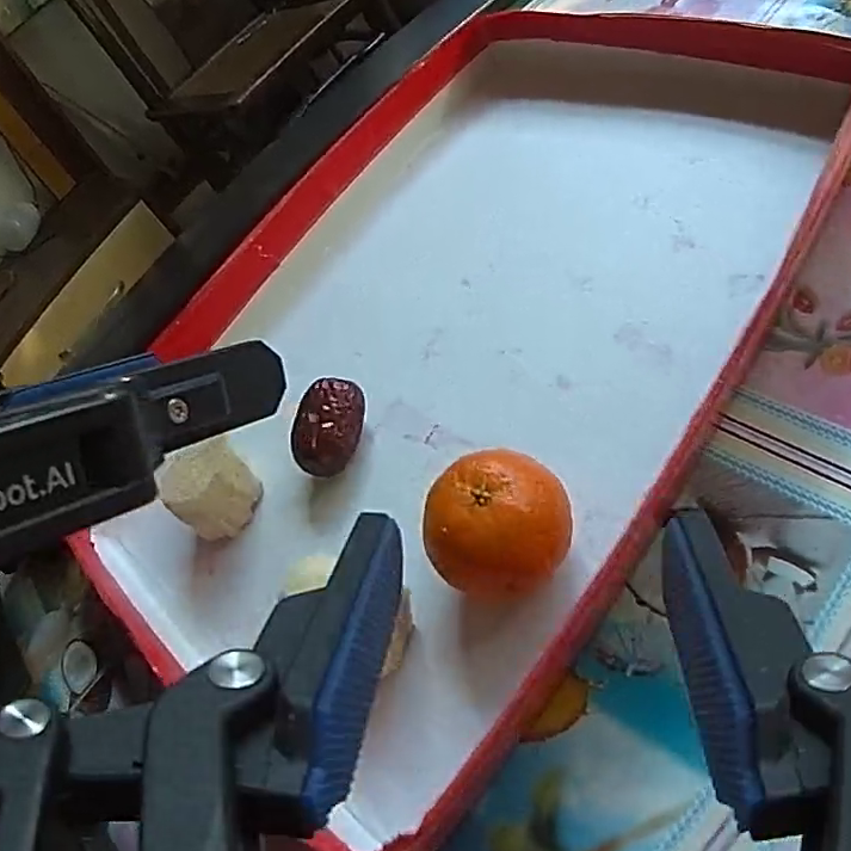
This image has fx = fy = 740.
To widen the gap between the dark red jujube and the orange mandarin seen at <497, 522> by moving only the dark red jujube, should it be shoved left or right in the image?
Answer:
left
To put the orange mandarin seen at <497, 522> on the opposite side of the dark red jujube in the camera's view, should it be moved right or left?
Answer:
left
